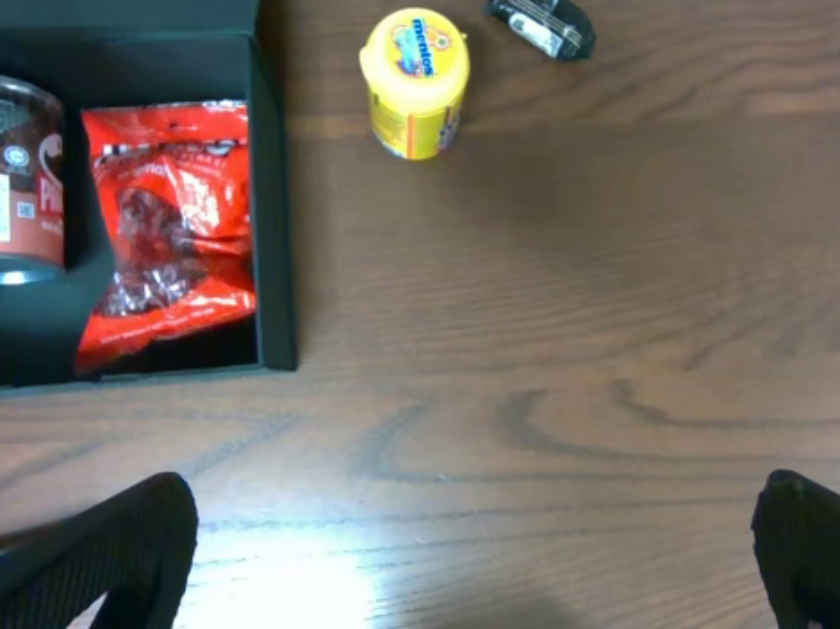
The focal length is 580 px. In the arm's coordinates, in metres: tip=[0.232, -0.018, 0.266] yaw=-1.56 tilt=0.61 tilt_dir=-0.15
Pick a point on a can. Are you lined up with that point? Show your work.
Can: pixel (414, 52)
Going straight down, the gripper lands at: (423, 436)
Offset right in the image ≈ -0.012 m
Offset up in the image ≈ 0.201 m
Image right, in the arm's axes = (cos(yaw), sin(yaw)) = (cos(-1.56), sin(-1.56)) = (0.011, -1.000)
Image up, in the arm's axes = (-sin(yaw), cos(yaw)) = (1.000, 0.011)
Move = offset right × image right + offset up × image up = -0.012 × (0.011, -1.000) + 0.201 × (1.000, 0.011) = (0.201, 0.014) m
New position = tip + move = (0.232, -0.018) + (0.201, 0.014) = (0.433, -0.004) m
Length of the move = √(0.201² + 0.014²) = 0.201 m
Lined up (within 0.02 m)? 0.201 ≥ 0.02, so no
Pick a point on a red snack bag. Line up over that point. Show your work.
Red snack bag: pixel (168, 148)
Going straight down, the gripper lands at: (423, 436)
Offset right in the image ≈ -0.152 m
Offset up in the image ≈ 0.164 m
Image right, in the arm's axes = (cos(yaw), sin(yaw)) = (cos(-1.56), sin(-1.56)) = (0.011, -1.000)
Image up, in the arm's axes = (-sin(yaw), cos(yaw)) = (1.000, 0.011)
Move = offset right × image right + offset up × image up = -0.152 × (0.011, -1.000) + 0.164 × (1.000, 0.011) = (0.162, 0.154) m
New position = tip + move = (0.232, -0.018) + (0.162, 0.154) = (0.394, 0.136) m
Length of the move = √(0.162² + 0.154²) = 0.224 m
Lined up already (within 0.02 m)? 0.224 ≥ 0.02, so no
